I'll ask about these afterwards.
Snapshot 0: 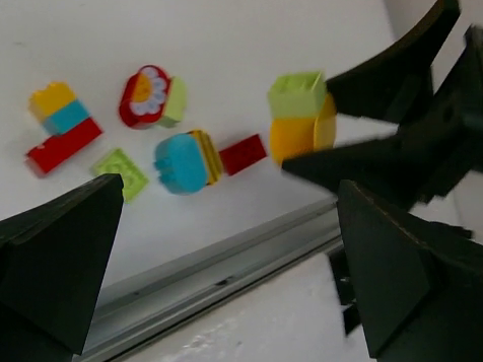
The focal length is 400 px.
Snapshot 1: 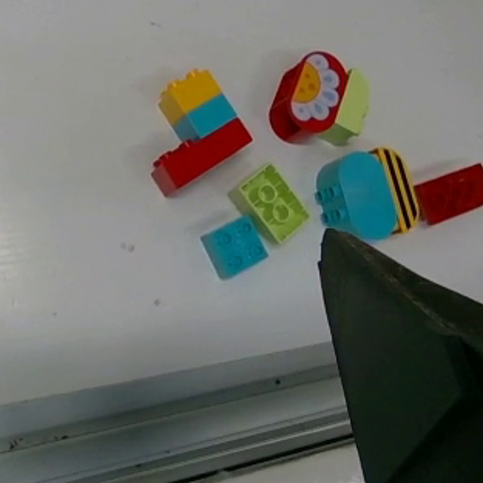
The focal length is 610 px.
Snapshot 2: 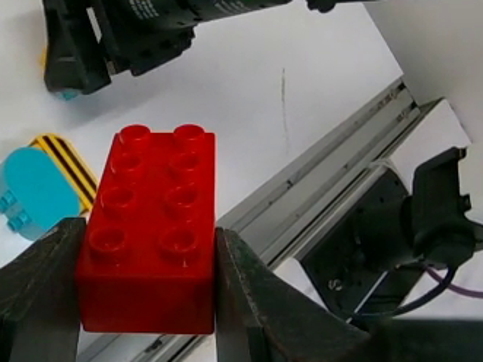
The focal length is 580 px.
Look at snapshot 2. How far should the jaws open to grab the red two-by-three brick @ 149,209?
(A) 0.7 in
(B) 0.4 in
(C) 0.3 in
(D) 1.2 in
D
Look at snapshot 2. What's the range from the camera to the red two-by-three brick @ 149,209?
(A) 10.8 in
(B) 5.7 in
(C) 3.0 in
B
